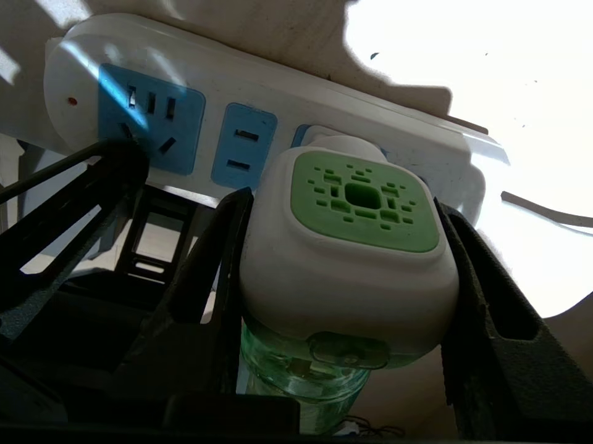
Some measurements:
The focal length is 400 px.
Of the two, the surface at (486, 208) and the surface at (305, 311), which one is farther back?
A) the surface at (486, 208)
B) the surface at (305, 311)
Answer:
A) the surface at (486, 208)
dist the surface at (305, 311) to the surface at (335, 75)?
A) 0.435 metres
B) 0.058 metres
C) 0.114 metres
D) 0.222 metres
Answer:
C) 0.114 metres
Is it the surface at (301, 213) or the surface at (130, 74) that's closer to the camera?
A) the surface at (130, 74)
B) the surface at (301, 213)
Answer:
B) the surface at (301, 213)
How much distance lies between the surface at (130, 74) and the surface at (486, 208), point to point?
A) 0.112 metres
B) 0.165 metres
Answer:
B) 0.165 metres
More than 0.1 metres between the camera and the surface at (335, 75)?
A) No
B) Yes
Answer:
B) Yes
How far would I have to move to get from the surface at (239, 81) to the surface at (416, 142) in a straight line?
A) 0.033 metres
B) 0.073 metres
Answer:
B) 0.073 metres
